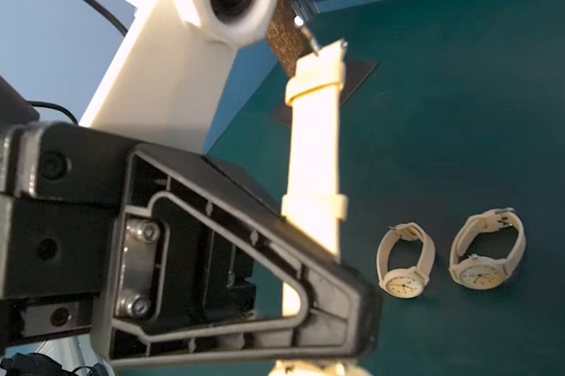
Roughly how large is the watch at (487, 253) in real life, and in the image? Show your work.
Actual size ≈ 6.7 cm
Opposite edges: (487, 211), (487, 289)
Size in pixels = 289 - 211 = 78 px
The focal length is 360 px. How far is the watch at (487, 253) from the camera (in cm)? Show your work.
Distance = focal length · actual size / size in pixels = 360 · 6.7 / 78 = 30.9 cm
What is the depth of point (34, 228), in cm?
10.3
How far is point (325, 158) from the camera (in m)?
0.09
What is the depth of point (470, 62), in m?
0.46
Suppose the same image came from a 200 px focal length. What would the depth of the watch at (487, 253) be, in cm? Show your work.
Distance = focal length · actual size / size in pixels = 200 · 6.7 / 78 = 17.2 cm
